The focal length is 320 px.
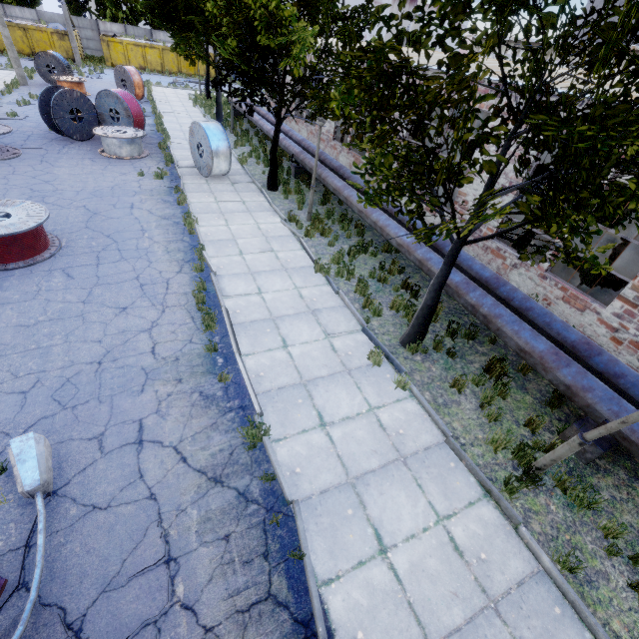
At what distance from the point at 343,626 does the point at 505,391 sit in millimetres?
5018

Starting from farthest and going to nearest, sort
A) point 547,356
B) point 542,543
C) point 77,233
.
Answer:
point 77,233 > point 547,356 > point 542,543

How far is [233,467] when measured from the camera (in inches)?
192

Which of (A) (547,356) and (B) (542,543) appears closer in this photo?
(B) (542,543)

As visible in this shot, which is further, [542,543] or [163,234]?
[163,234]

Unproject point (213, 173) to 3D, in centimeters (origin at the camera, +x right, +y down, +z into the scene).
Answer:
(-453, -623, 1362)

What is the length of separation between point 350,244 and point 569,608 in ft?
31.8

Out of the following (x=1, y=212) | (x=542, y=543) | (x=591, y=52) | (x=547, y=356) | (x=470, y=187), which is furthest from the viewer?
(x=470, y=187)

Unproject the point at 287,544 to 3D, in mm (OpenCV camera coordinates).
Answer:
(-429, 2978, 4227)

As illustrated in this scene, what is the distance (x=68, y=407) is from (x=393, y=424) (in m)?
5.53

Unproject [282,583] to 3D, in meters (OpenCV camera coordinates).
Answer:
(-0.46, 3.24, 3.92)

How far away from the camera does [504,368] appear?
6922 mm

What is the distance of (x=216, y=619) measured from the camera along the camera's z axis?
11.8 ft

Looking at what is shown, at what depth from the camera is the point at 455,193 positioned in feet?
44.1

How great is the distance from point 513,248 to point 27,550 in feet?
43.7

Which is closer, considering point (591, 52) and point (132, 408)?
point (591, 52)

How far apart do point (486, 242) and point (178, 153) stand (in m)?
15.0

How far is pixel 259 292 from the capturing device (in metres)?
8.29

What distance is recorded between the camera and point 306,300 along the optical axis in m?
8.34

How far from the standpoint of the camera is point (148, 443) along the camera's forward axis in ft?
16.3

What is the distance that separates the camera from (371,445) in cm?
545

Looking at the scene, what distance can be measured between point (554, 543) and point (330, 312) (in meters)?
5.78

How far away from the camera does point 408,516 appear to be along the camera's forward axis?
470 centimetres
